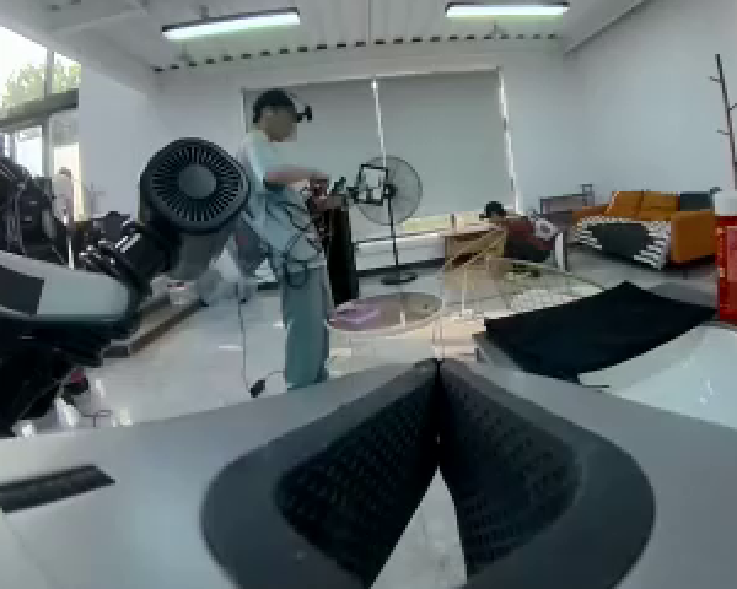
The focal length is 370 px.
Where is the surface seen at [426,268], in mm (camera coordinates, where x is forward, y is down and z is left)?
(4465, -295, -685)

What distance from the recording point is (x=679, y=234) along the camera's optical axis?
7.745 ft

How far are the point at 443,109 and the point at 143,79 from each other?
3885 millimetres

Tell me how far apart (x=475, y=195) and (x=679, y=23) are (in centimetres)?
311.0

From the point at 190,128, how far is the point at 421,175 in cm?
303.2

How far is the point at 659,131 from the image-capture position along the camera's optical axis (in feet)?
9.059

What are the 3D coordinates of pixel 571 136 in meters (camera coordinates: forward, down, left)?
(4.139, -2.026, -2.698)

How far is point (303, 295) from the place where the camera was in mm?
1717

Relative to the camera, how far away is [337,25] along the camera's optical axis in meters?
3.343

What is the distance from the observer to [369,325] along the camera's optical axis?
1784mm

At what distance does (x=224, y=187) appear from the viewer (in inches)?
9.85

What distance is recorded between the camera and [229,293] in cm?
455.8

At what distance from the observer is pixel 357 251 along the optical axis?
4553 mm

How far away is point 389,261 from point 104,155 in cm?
402.8

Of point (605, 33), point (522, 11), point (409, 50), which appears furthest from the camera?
point (409, 50)

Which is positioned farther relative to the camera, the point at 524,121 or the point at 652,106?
the point at 524,121

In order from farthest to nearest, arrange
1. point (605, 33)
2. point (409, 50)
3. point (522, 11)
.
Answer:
point (409, 50)
point (605, 33)
point (522, 11)

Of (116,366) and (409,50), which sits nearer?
(116,366)

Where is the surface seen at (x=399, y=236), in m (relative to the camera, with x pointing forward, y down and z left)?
(4.548, -0.697, -0.367)

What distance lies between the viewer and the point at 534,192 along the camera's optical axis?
14.408ft

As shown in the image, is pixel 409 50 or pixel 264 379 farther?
pixel 409 50

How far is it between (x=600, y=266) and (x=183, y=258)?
3.789 meters

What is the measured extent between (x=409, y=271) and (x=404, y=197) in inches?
35.39
